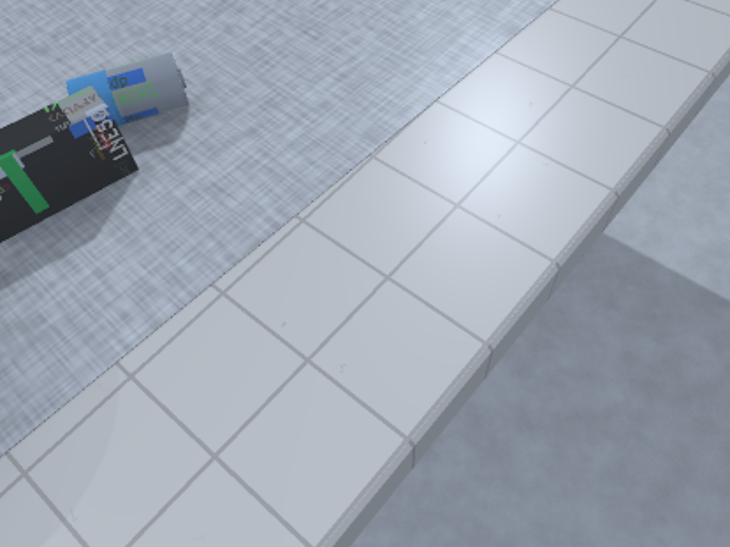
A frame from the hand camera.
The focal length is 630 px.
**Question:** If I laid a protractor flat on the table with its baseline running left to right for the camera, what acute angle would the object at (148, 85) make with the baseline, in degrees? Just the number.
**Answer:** 20

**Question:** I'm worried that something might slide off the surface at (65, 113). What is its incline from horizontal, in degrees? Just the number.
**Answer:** 1

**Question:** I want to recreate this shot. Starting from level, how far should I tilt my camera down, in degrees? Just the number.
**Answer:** 56

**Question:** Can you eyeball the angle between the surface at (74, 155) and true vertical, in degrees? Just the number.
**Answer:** 0

